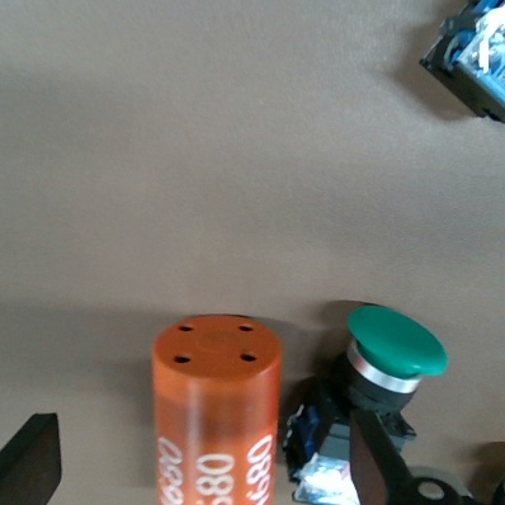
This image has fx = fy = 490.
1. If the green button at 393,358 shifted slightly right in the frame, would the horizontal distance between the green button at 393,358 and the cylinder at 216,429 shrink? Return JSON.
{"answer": "no"}
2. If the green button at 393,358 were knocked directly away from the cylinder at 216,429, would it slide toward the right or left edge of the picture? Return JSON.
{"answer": "right"}
